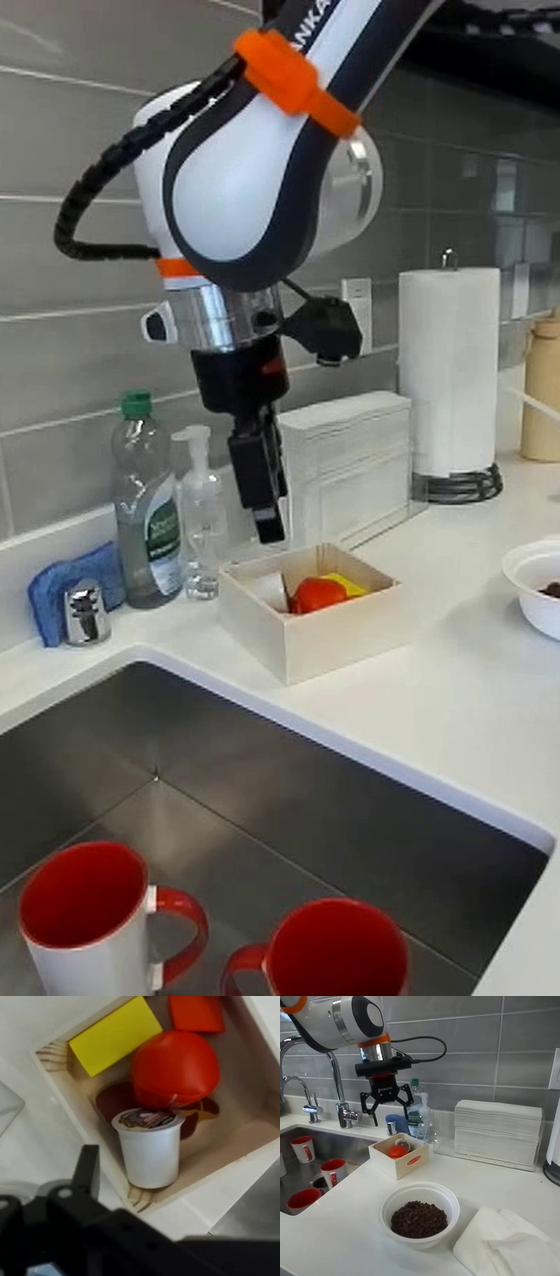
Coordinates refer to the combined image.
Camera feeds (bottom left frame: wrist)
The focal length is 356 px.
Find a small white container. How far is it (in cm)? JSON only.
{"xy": [152, 1155], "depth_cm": 23.0}
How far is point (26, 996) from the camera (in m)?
0.273
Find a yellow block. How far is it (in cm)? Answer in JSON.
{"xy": [115, 1035], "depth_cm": 24.2}
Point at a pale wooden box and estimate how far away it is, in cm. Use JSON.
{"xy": [243, 1143], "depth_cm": 24.4}
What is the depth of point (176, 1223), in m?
0.296
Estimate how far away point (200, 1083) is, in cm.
22.2
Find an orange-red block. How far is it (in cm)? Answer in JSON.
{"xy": [197, 1002], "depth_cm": 22.5}
